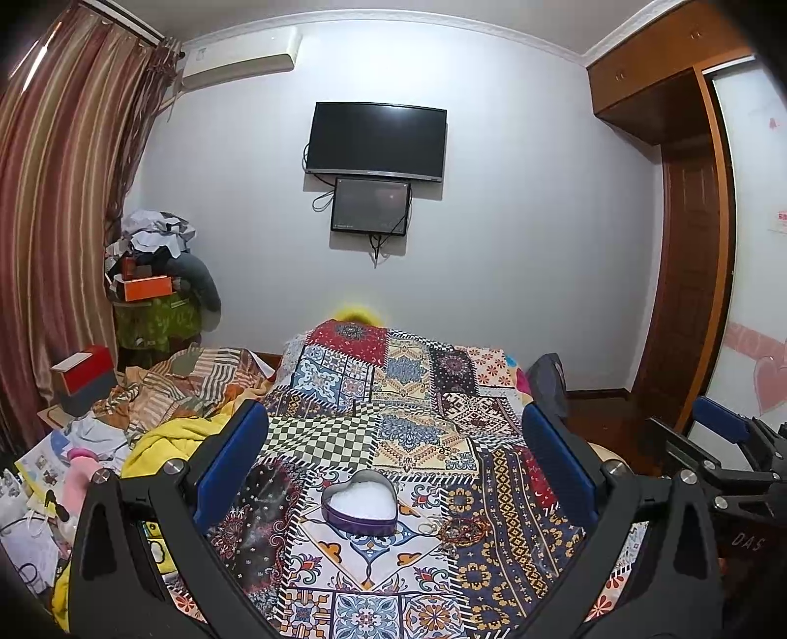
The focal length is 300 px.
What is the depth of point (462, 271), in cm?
163.7
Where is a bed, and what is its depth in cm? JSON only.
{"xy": [408, 393], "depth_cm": 80.4}
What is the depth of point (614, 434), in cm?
143.4
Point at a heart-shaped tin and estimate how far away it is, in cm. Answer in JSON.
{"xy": [359, 502], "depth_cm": 33.9}
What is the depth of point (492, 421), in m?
0.73
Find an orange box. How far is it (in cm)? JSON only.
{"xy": [148, 288], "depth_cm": 114.0}
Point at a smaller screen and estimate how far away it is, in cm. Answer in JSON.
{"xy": [370, 205], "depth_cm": 147.6}
